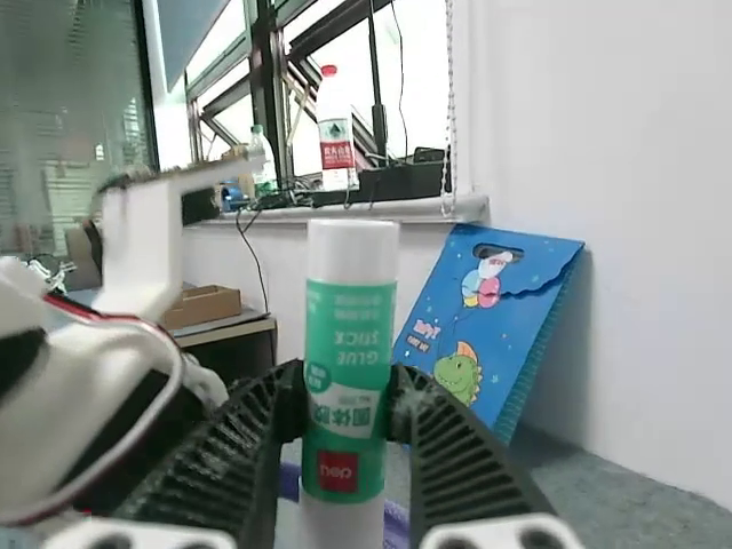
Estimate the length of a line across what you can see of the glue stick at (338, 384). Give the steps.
Real size ≈ 1.9 cm
Edge pixels: (305, 383), (387, 386)
Size in the image = sqrt((387 - 305)^2 + (386 - 383)^2) = 82 px
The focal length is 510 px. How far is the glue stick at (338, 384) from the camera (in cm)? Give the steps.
Depth = focal length * real size / size in the image = 510 * 1.9 / 82 = 11.8 cm
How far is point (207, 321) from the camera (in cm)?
125.4
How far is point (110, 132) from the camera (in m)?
2.246
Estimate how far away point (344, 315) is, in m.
0.113
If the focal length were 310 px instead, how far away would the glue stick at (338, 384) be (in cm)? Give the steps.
Depth = focal length * real size / size in the image = 310 * 1.9 / 82 = 7.2 cm
